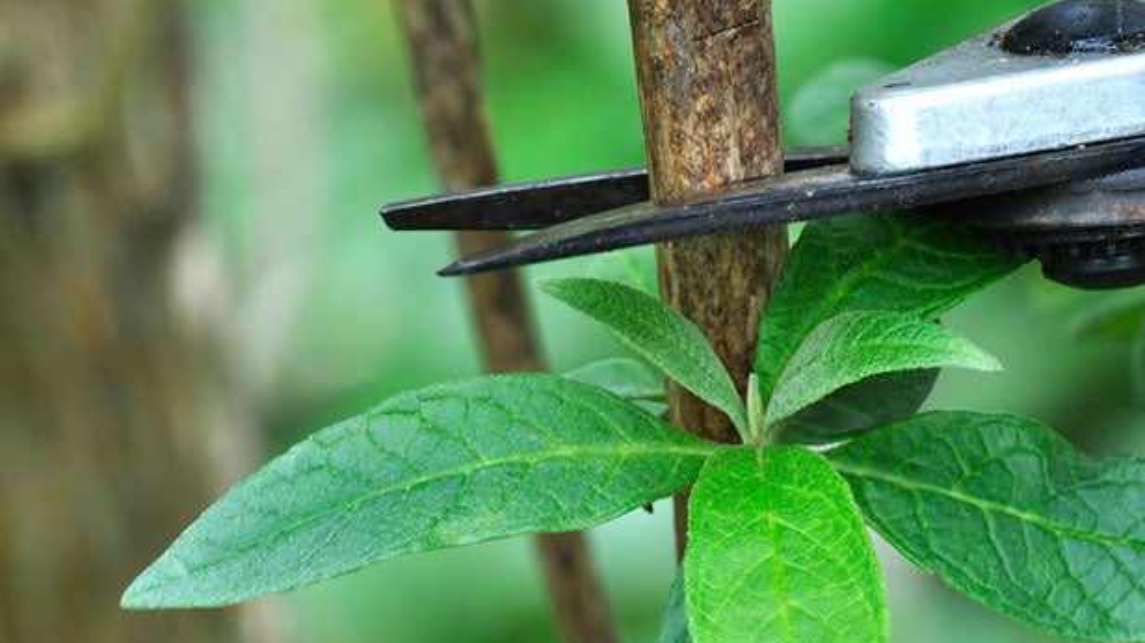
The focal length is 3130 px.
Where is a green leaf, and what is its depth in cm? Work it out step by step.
Position in the image: (421, 484)
Endpoints: (131, 588), (707, 445)
Apparent span = sqrt((707 - 131)^2 + (588 - 445)^2) = 593 px
Actual span: about 5.1 cm
Distance from the camera = focal length * actual span / apparent span = 3130 * 5.1 / 593 = 26.9 cm
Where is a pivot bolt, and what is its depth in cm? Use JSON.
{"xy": [1088, 26], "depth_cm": 29.0}
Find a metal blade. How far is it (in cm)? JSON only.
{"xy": [813, 201], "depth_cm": 26.3}
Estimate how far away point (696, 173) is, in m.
0.28
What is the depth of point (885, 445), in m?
0.29
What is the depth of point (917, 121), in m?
0.27
